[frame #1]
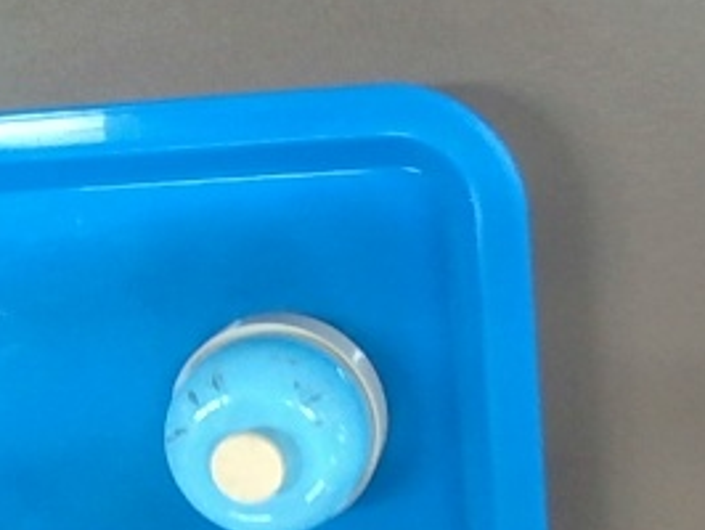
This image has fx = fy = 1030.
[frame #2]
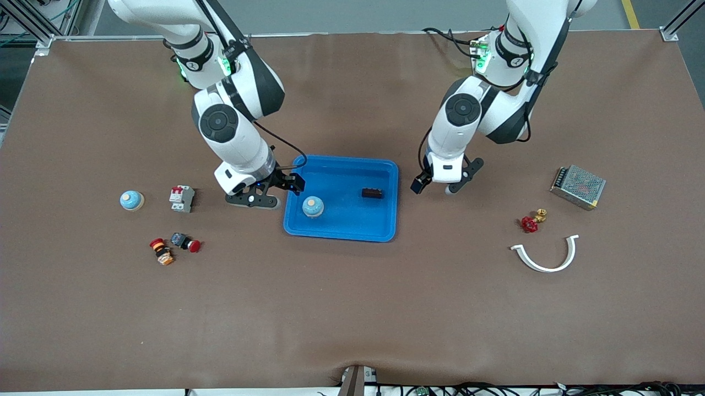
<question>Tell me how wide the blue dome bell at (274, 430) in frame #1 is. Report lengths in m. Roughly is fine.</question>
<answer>I'd estimate 0.06 m.</answer>
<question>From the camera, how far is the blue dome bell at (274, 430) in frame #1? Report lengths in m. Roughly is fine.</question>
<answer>Its depth is about 0.28 m.</answer>
